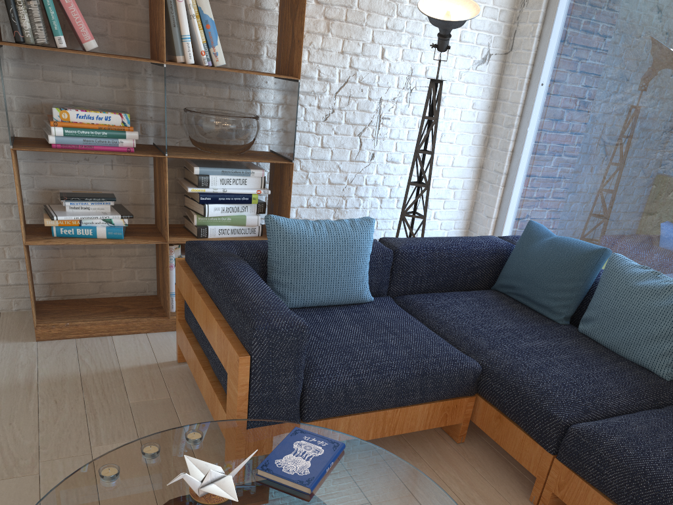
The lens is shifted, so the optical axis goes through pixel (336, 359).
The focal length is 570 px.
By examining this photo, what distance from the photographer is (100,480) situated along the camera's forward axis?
142 centimetres

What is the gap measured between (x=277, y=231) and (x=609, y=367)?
1.49 m

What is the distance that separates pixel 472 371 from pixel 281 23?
6.86ft

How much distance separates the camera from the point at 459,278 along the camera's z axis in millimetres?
3077

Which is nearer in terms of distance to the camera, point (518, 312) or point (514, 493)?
point (514, 493)

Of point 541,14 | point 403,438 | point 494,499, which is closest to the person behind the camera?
point 494,499

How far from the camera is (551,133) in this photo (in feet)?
11.8

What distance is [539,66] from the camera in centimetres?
354

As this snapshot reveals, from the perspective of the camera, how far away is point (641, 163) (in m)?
3.07

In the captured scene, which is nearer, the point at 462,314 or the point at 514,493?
the point at 514,493

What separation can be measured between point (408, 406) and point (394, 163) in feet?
6.85

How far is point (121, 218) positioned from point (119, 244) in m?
0.40

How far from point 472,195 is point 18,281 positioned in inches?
118

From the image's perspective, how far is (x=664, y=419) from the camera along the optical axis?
2.02 metres

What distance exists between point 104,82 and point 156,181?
51cm

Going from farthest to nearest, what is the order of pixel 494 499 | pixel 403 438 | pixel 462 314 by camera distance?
pixel 462 314
pixel 403 438
pixel 494 499

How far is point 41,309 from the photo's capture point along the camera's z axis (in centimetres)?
305

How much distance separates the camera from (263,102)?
3.23 m

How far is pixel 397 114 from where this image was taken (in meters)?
3.61

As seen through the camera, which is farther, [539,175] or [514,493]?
[539,175]

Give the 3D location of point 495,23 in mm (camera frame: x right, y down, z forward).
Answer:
(1005, -2117, 3611)

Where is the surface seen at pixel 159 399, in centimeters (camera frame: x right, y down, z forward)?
(-79, 18, 255)

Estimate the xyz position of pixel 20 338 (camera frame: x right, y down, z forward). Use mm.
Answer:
(-1601, -103, 2900)
